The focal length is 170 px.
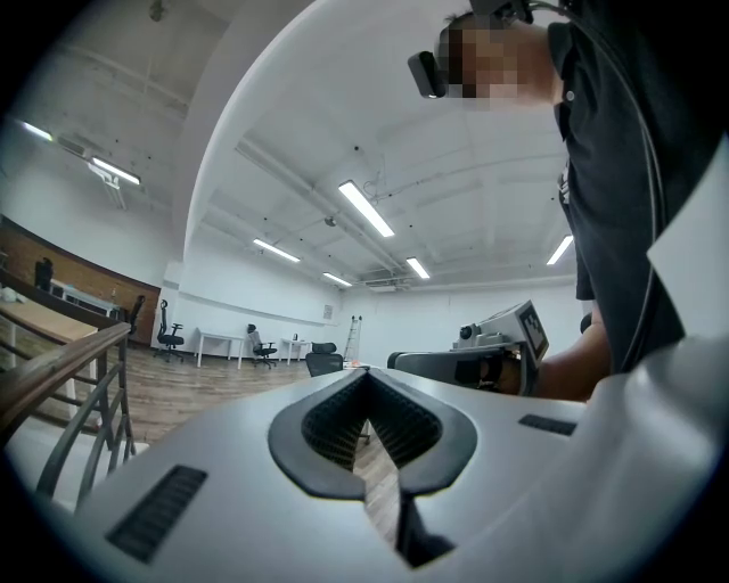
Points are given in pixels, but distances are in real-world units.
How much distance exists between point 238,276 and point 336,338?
4315 mm

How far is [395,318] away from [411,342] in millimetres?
979

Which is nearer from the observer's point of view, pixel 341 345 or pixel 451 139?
pixel 451 139

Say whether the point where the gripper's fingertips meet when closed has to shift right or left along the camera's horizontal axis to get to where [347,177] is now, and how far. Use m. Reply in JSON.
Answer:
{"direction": "left", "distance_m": 0.294}

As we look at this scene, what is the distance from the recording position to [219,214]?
294.4 cm

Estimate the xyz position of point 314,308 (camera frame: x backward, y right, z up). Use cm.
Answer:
(-620.5, -186.8, -75.0)

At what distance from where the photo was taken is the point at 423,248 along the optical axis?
14.908ft

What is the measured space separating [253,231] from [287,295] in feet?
7.805

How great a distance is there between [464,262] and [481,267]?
526mm

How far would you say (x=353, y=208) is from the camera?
128.96 inches

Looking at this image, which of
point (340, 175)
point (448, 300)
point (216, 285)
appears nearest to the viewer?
point (340, 175)

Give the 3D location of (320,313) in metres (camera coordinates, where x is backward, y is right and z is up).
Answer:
(-6.410, -1.707, -0.992)

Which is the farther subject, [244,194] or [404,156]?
[244,194]

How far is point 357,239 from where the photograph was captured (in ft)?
12.905

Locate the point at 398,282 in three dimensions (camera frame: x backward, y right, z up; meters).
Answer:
(-5.717, 1.106, 0.166)

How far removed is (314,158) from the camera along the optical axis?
2.202 metres

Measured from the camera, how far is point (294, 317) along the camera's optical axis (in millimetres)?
5497

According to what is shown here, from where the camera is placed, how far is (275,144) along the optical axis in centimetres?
188.9

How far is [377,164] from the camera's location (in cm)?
229.3

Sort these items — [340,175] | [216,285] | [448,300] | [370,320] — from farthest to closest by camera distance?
[370,320]
[448,300]
[216,285]
[340,175]

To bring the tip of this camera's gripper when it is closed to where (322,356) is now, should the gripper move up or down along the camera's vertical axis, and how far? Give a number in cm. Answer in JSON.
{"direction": "down", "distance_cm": 77.8}

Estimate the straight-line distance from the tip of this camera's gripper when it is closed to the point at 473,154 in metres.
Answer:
3.094

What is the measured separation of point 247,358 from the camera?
4134mm

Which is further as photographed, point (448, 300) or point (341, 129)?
point (448, 300)

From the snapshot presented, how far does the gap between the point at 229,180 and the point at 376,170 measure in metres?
2.584

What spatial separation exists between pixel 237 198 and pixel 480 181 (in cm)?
449.1

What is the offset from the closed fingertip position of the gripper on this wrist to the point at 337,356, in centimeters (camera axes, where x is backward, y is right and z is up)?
(-199.6, -36.2, -83.9)
